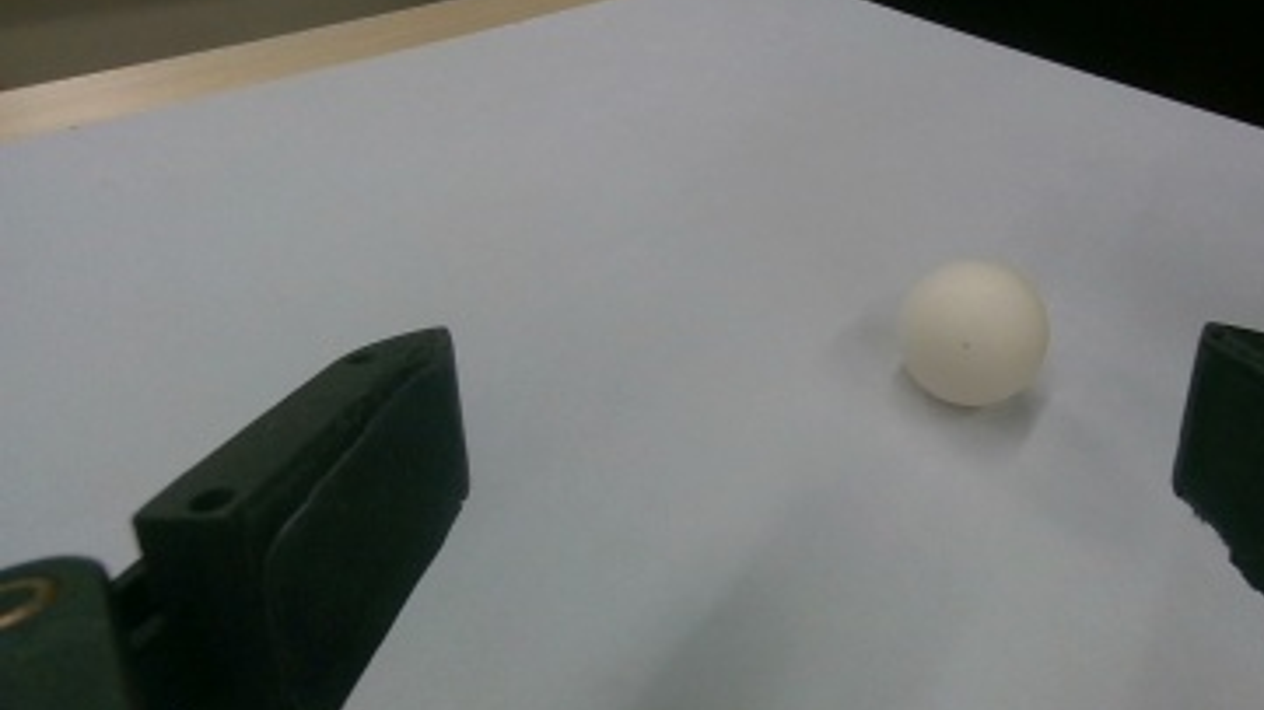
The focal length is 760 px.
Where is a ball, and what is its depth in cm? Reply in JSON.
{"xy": [975, 330], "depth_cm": 19.4}
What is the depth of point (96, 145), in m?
0.28
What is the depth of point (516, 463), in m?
0.19
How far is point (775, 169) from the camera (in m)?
0.31
